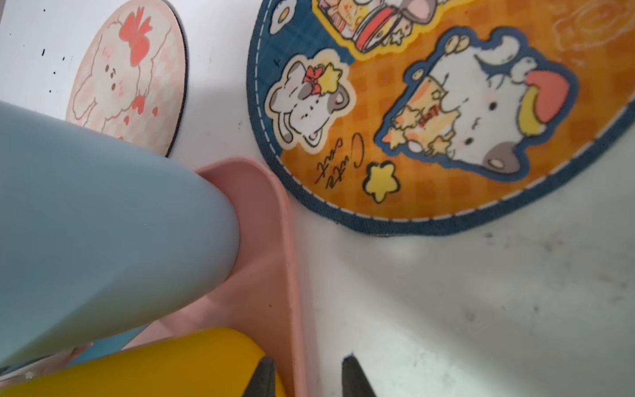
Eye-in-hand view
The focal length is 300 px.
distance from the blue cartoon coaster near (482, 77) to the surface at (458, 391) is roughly 11.2 centimetres
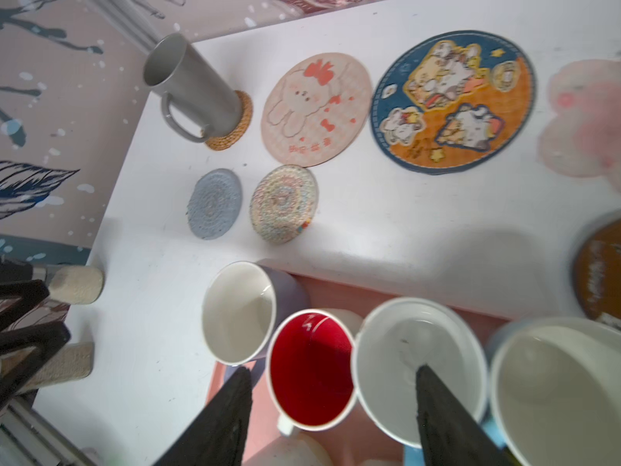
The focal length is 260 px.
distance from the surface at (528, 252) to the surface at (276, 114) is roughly 37.2 centimetres
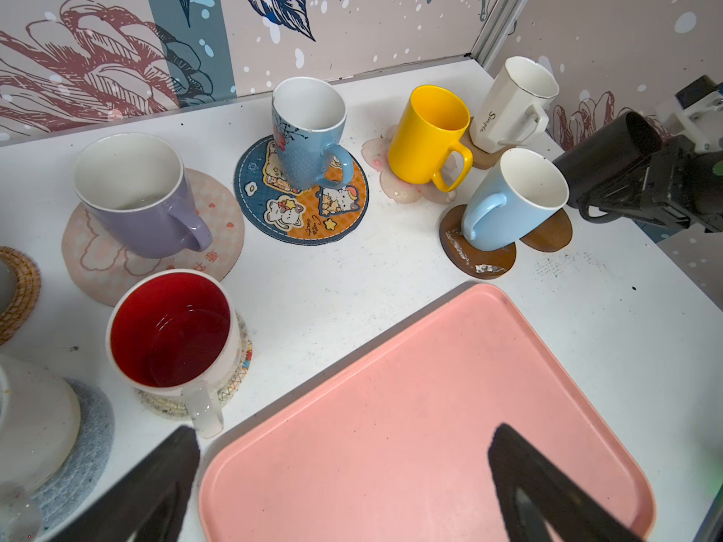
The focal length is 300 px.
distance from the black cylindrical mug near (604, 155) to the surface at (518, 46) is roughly 40.9 centimetres
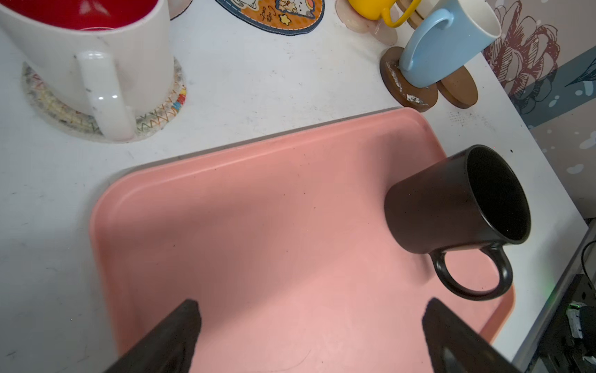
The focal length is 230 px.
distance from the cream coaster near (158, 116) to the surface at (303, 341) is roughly 20.9 centimetres
